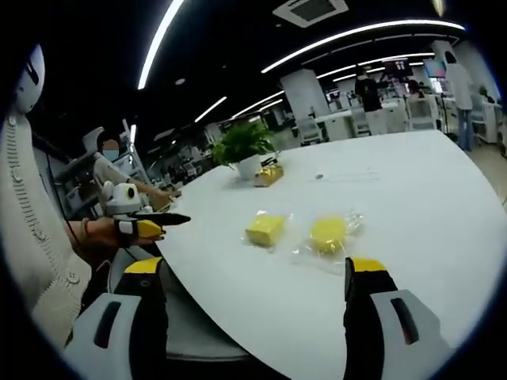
Q1. Is the claim 'the potted plant seen at 242,146 is nearer the camera than the square block seen at 265,229' true?
a. no
b. yes
A1. a

Q2. Keeping the potted plant seen at 242,146 visible while masking the rounder block seen at 328,233, from which side of the image should a card slide in: left or right?
a. left
b. right
A2. b

Q3. If the potted plant seen at 242,146 and the rounder block seen at 328,233 were both pushed rightward across the camera's view, which of the rounder block seen at 328,233 or the potted plant seen at 242,146 would be in the lead?
a. the potted plant
b. the rounder block
A3. b

Q4. Measuring in pixels up from the bottom edge of the photo, is the potted plant seen at 242,146 at a greater height than the rounder block seen at 328,233?
a. no
b. yes
A4. b

